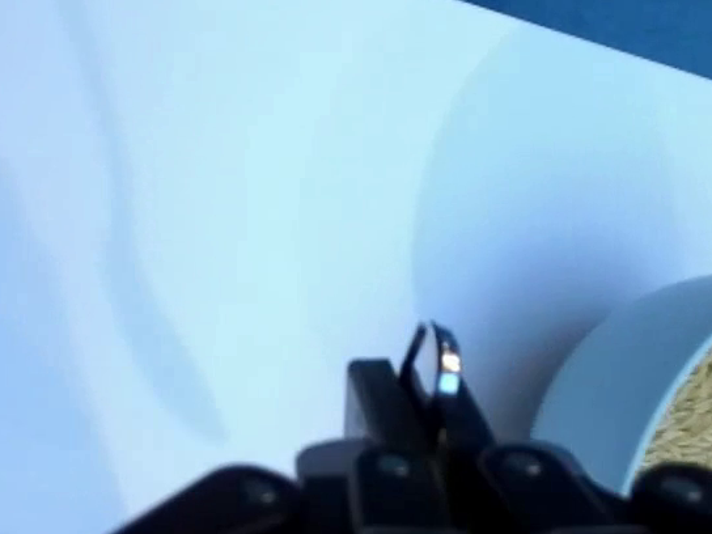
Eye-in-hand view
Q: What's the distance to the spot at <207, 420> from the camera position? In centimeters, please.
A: 28.9 cm.
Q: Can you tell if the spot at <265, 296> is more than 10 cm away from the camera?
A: Yep.
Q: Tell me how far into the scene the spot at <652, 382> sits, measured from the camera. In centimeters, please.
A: 28.4 cm.
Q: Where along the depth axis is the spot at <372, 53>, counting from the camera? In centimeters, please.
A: 30.0 cm.
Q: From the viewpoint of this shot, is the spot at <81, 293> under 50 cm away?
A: Yep.
